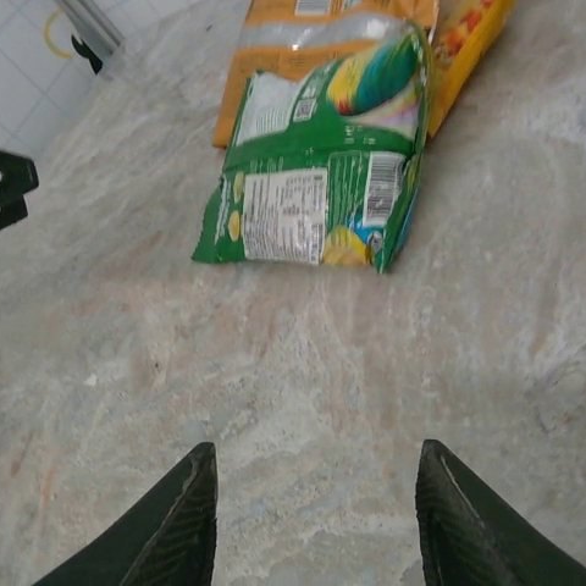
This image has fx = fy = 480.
Would the gripper's fingertips need to travel more than 40 cm in a straight line to reach the green snack packet at <321, 183>? No
Toward which side of the frame must the small yellow-orange packet at <468, 43> be moved to get to the orange packet at <304, 25>? Say left or right. Left
Quick question: up or down in the image to get the gripper closer to the small yellow-orange packet at <468, 43>? Up
If the gripper travels 20 cm the way it's pointing, do its fingertips pass the point level with the orange packet at <304, 25>? No
On the screen, to get to the orange packet at <304, 25>, which vertical direction does the green snack packet at <321, 183> need to take? Up
